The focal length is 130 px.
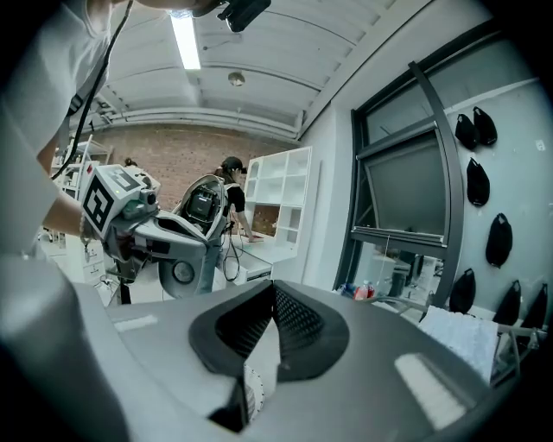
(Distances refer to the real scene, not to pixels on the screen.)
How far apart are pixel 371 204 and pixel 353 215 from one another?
265 millimetres

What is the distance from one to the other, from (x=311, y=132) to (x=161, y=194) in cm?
271.1

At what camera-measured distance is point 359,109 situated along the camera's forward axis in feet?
3.70

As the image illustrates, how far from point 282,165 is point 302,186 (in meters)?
0.49

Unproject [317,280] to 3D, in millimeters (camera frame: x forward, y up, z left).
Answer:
(1166, -622, -447)

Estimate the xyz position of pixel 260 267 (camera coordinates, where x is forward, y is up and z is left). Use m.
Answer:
(0.940, -0.379, 0.083)

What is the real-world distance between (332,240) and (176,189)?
7.913ft

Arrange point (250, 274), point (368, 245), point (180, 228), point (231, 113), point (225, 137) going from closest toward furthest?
point (180, 228) < point (250, 274) < point (368, 245) < point (231, 113) < point (225, 137)

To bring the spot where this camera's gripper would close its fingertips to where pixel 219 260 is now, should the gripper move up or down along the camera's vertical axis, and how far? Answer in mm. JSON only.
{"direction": "down", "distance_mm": 298}

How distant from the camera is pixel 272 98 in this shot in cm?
160.8

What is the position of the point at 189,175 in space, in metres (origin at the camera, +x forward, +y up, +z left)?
(1.951, 0.690, 1.381)

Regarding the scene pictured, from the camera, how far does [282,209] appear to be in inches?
56.54

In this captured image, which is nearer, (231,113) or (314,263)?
(314,263)

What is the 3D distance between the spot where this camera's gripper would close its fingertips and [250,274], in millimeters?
809

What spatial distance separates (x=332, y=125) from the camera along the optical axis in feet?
4.08

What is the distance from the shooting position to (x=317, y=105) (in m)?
1.46

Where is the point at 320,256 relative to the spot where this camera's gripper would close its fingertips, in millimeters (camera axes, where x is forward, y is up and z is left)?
(1060, -329, -473)

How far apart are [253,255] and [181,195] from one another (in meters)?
1.72

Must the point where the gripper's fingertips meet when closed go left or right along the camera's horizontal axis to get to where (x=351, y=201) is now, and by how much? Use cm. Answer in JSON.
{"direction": "right", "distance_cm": 80.3}

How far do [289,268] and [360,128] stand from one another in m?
1.78

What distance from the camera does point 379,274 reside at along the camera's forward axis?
0.93m

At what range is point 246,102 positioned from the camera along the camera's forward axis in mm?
1726

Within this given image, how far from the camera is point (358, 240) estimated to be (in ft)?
3.91

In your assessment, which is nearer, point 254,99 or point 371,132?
point 371,132

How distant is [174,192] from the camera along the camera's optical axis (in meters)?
1.92

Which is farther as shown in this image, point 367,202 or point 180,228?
point 367,202

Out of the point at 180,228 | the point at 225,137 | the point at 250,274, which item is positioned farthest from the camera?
the point at 225,137
